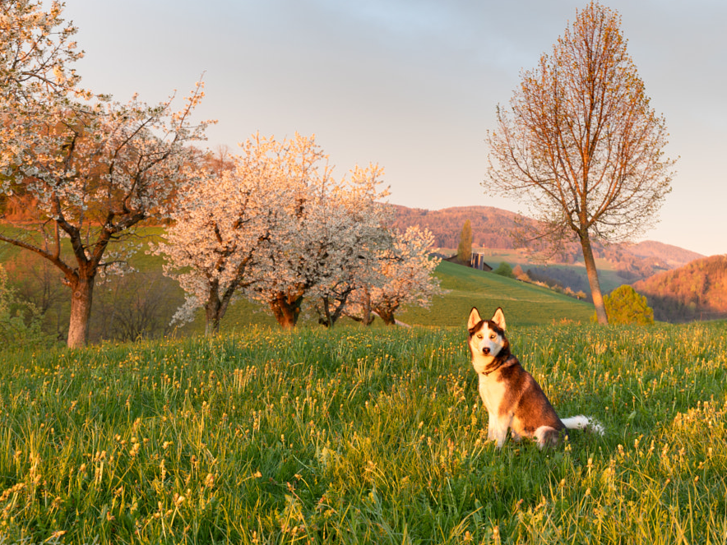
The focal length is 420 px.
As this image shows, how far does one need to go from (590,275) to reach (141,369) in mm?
23471

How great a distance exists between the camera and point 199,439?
11.9ft

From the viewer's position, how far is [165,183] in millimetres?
19450

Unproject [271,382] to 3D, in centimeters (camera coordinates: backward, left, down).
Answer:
(-603, 128, 155)

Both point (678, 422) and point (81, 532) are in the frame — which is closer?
point (81, 532)

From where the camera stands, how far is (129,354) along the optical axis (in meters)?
7.84

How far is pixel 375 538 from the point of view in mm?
2606

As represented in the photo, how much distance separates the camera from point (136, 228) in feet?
66.2

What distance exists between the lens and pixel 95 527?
2.80 m

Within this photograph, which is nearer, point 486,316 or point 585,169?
point 585,169

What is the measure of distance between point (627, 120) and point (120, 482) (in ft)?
84.7

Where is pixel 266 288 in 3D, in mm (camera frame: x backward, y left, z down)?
(-24576, 5526, 953)

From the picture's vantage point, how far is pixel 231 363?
7.07m

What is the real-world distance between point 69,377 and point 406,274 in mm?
34207

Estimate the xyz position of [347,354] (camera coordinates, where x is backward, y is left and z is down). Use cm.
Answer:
(-741, 27, 144)

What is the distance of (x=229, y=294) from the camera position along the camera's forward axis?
23.6 metres

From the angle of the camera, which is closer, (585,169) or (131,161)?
(131,161)

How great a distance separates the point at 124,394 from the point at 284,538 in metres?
4.04

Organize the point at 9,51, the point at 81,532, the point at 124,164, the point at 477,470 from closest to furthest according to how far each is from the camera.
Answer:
1. the point at 81,532
2. the point at 477,470
3. the point at 9,51
4. the point at 124,164

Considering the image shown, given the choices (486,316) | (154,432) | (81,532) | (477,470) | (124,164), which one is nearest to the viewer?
(81,532)

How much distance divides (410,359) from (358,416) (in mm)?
2498

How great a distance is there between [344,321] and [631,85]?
32.7 metres

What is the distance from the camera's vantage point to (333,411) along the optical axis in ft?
16.8
